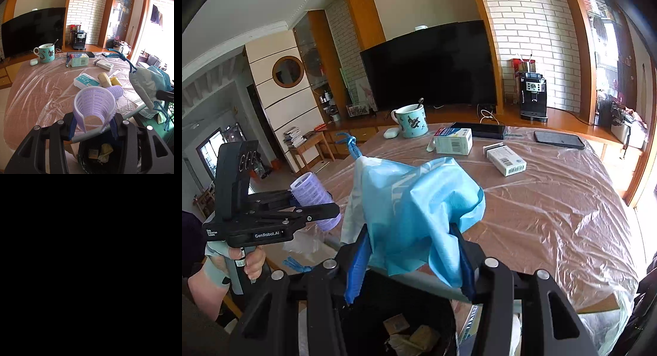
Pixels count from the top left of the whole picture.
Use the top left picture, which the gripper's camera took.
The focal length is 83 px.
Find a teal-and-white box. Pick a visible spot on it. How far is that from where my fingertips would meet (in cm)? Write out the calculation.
Where the fingertips would meet: pixel (92, 109), depth: about 13.1 cm
Teal-and-white box: pixel (86, 81), depth: about 25.3 cm
Forward = object depth - fingertip depth = 25.3 - 13.1 = 12.2 cm
Right of the fingertips: about -2.0 cm
Down from the fingertips: about -5.5 cm
Distance = sqrt(forward^2 + right^2 + down^2) = sqrt(12.2^2 + (-2.0)^2 + (-5.5)^2) = 13.5 cm
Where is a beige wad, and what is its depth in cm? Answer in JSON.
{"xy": [104, 79], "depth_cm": 24.3}
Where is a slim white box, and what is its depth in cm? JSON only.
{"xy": [103, 64], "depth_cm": 37.7}
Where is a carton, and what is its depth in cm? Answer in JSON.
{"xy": [77, 60], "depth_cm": 33.8}
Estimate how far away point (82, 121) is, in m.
0.071
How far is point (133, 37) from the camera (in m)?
1.400
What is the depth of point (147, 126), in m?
0.063
